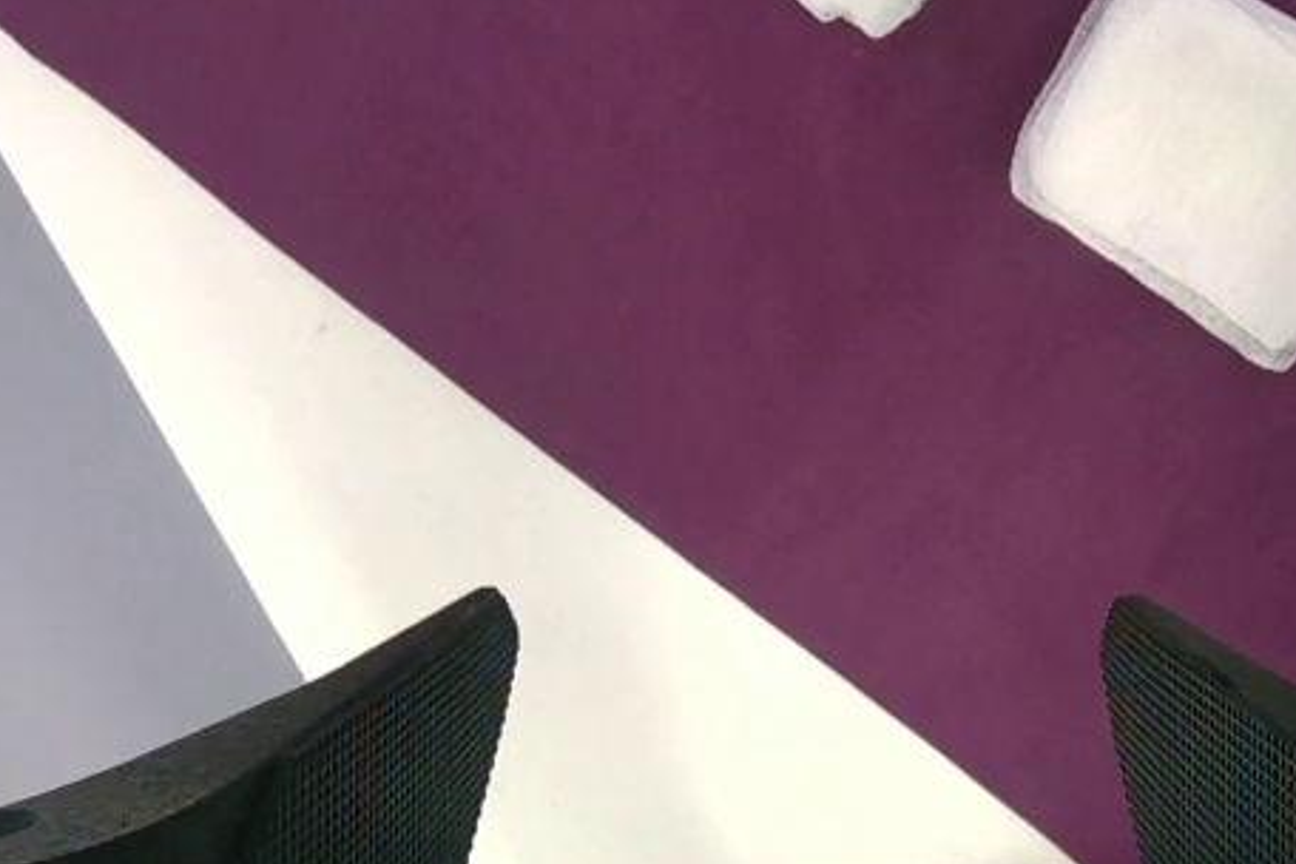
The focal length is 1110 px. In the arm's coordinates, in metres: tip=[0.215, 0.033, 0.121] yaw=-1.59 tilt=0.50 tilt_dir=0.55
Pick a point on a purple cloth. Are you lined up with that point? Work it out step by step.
Purple cloth: pixel (703, 231)
Spot straight below the gripper: (949, 340)
Offset right in the picture ≈ -0.056 m
Offset up in the picture ≈ 0.020 m
Picture right, in the arm's axes = (cos(yaw), sin(yaw)) = (cos(-1.59), sin(-1.59)) = (-0.019, -1.000)
Picture up, in the arm's axes = (-sin(yaw), cos(yaw)) = (1.000, -0.019)
Move = offset right × picture right + offset up × picture up = -0.056 × (-0.019, -1.000) + 0.020 × (1.000, -0.019) = (0.021, 0.056) m
New position = tip + move = (0.215, 0.033) + (0.021, 0.056) = (0.236, 0.089) m
Distance to move = √(0.021² + 0.056²) = 0.060 m
Lined up (within 0.02 m)? 0.060 ≥ 0.02, so no
